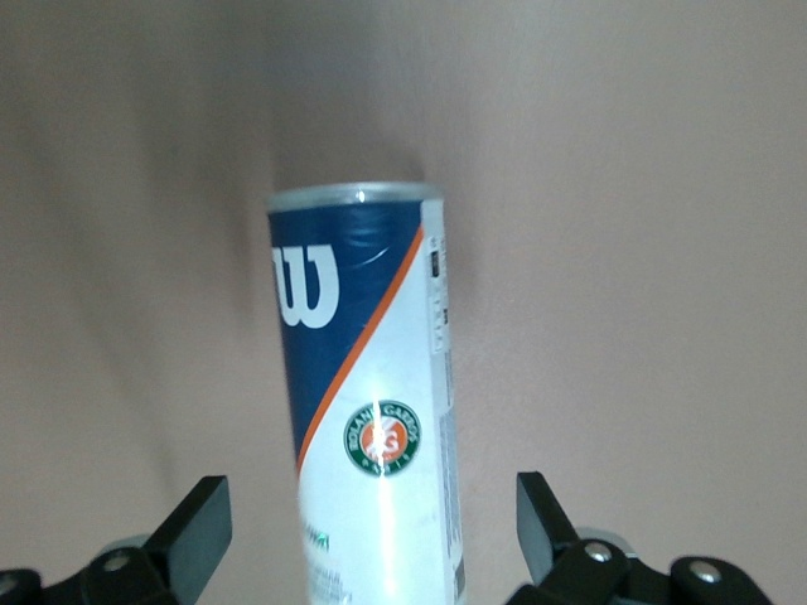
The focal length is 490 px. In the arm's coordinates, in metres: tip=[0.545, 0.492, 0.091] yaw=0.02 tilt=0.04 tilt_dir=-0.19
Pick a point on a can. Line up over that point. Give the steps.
Can: at (367, 417)
Where the gripper would land: (374, 482)
Offset right in the picture ≈ -0.002 m
Offset up in the picture ≈ 0.023 m
Picture right, in the arm's axes = (cos(yaw), sin(yaw)) = (cos(0.02), sin(0.02)) = (1.000, 0.020)
Picture up, in the arm's axes = (-sin(yaw), cos(yaw)) = (-0.020, 1.000)
Move = offset right × picture right + offset up × picture up = -0.002 × (1.000, 0.020) + 0.023 × (-0.020, 1.000) = (-0.002, 0.023) m
New position = tip + move = (0.545, 0.492) + (-0.002, 0.023) = (0.543, 0.515) m
Length of the move = √((-0.002)² + 0.023²) = 0.023 m
Lined up already (within 0.02 m)? 0.023 ≥ 0.02, so no
